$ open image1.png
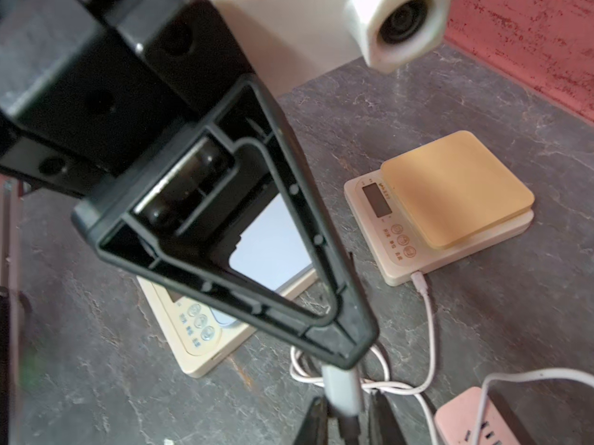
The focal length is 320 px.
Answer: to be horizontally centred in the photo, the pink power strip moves left.
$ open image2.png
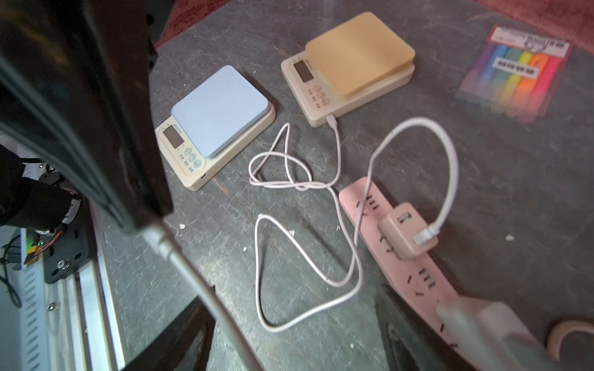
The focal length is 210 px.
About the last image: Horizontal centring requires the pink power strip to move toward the left.
